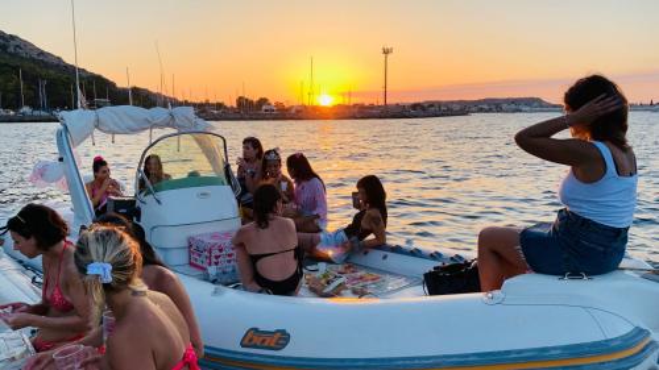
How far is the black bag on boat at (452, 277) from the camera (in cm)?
387.0
